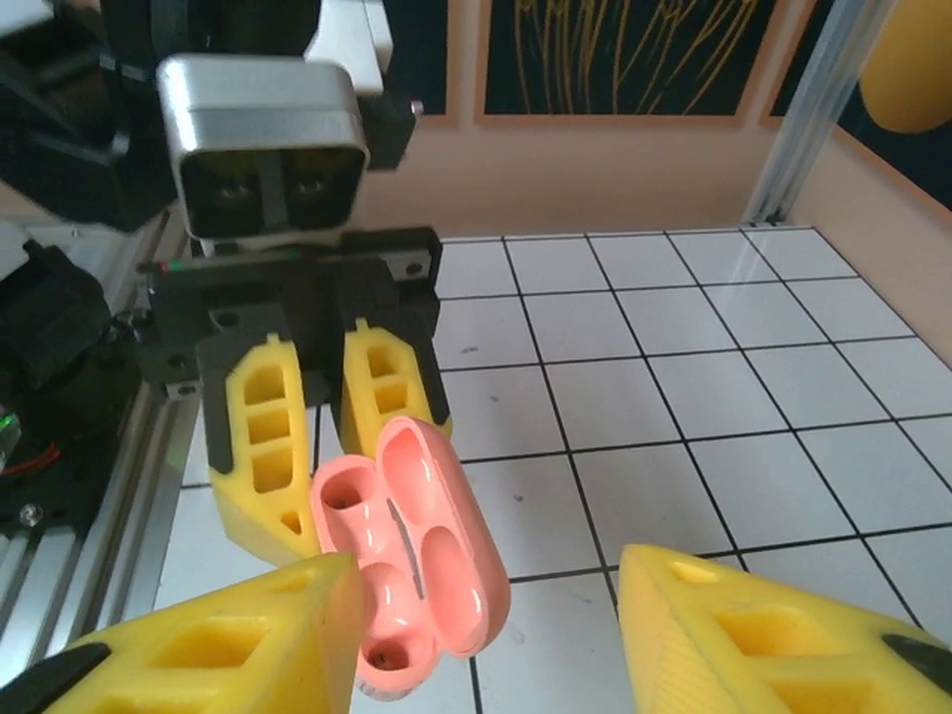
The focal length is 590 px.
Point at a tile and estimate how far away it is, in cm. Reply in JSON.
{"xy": [610, 400], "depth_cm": 51.8}
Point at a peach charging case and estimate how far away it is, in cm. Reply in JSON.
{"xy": [402, 509], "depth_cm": 15.1}
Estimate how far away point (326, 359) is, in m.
0.203
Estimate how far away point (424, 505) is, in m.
0.150
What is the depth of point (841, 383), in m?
0.548
